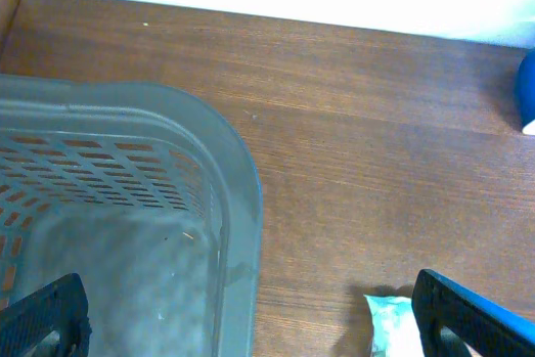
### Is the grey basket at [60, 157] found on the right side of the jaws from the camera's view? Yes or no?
No

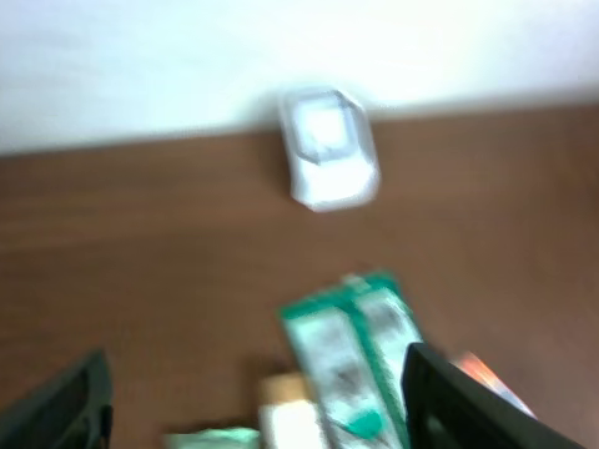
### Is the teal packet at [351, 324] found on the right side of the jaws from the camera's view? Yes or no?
Yes

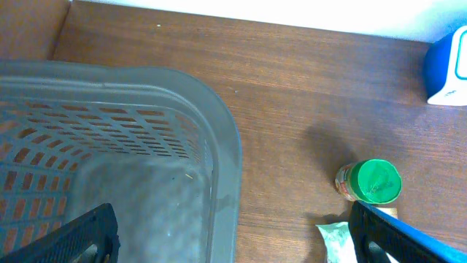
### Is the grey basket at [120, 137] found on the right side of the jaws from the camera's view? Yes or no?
No

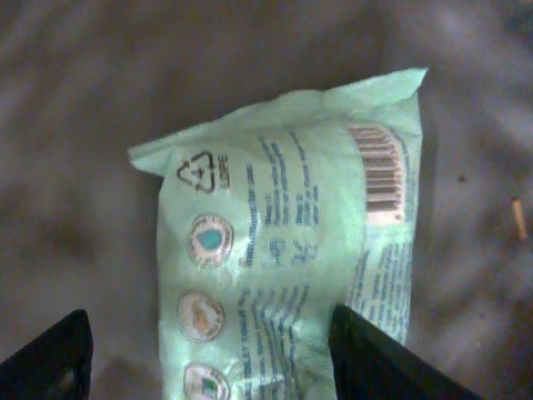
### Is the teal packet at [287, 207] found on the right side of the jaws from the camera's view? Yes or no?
Yes

